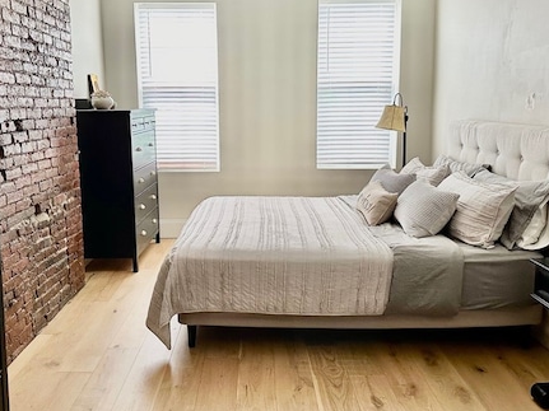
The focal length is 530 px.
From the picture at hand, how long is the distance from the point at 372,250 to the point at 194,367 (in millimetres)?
1063

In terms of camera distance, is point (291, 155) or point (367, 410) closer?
point (367, 410)

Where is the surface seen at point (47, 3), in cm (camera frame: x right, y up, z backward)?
(-136, 122, -308)

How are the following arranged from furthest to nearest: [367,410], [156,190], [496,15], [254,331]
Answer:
1. [156,190]
2. [496,15]
3. [254,331]
4. [367,410]

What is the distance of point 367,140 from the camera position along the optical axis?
5108mm

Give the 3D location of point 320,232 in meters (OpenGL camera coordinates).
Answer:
(0.26, -0.15, -3.00)

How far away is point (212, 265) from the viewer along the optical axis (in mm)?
2591

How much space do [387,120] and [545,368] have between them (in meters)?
2.33

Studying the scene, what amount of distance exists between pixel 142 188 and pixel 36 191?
131cm

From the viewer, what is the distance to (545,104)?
3014mm

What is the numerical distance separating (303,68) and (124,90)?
1.72 metres

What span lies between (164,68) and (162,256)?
1.80 metres

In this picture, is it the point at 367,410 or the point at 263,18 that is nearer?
the point at 367,410

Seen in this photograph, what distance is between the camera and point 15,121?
266 centimetres

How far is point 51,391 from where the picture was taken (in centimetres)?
238

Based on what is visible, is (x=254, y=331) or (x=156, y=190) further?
(x=156, y=190)

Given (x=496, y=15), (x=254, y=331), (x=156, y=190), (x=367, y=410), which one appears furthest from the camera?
(x=156, y=190)

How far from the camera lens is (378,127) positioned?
4.44 metres

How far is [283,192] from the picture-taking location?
16.9 feet

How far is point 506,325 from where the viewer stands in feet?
9.10

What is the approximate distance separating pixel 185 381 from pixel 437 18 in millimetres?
3945

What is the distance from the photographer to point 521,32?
128 inches

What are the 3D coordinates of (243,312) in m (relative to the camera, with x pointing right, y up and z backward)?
(-0.15, -0.53, -2.64)
